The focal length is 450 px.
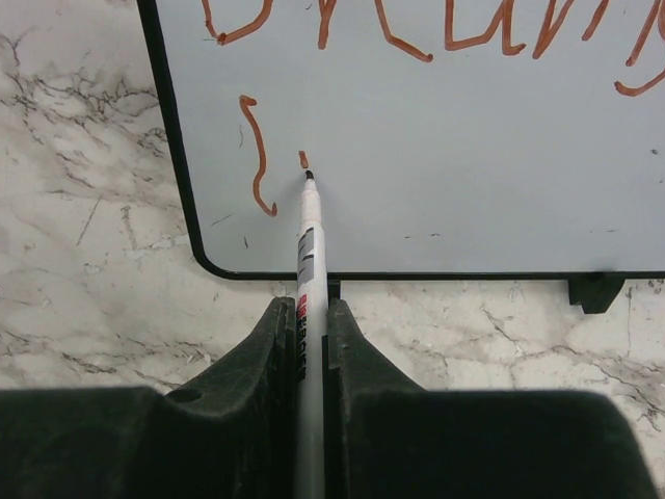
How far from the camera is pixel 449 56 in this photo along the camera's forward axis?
0.164 m

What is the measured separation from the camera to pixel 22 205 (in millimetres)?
254

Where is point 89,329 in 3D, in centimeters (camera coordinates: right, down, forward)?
(-13.5, 4.4, 24.8)

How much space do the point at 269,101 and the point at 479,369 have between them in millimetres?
192

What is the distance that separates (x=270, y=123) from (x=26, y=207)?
0.559ft

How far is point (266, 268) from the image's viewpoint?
0.235 metres

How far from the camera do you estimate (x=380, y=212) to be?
21.3 centimetres

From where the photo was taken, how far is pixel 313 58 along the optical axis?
16.2 cm

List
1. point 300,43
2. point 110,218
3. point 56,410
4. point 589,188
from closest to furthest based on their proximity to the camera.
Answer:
1. point 56,410
2. point 300,43
3. point 589,188
4. point 110,218

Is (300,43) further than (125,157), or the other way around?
(125,157)

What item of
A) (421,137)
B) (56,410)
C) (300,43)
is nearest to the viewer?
(56,410)

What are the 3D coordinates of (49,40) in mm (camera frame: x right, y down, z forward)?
(-172, -127, 271)

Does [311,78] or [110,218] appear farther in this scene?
[110,218]

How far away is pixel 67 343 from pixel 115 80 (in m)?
0.157

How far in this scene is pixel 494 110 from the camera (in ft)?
0.588

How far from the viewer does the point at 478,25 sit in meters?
0.157

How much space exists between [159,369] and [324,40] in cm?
19.1

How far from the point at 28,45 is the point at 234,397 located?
298 millimetres

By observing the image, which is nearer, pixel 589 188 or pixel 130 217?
pixel 589 188

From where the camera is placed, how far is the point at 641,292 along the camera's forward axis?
282 mm

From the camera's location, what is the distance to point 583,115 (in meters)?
0.183

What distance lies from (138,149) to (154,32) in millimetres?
125

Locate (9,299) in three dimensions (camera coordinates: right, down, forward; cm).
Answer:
(-17.9, 2.8, 24.6)
